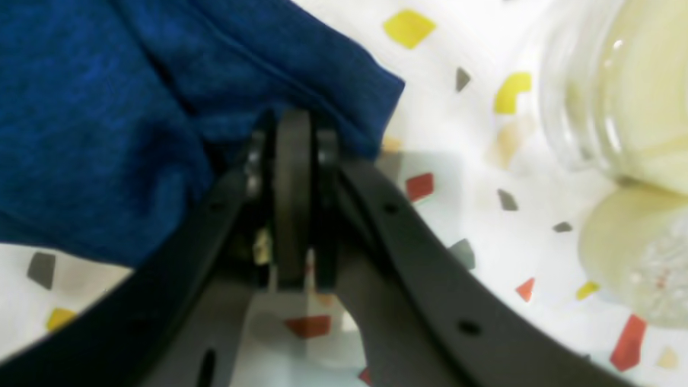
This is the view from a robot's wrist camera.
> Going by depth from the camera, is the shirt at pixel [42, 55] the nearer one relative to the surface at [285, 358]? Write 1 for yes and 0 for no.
1
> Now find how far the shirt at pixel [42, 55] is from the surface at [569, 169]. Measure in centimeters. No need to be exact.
about 15 centimeters
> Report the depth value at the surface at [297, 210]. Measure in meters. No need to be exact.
about 0.09 meters
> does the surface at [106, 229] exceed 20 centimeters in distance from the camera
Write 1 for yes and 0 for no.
0
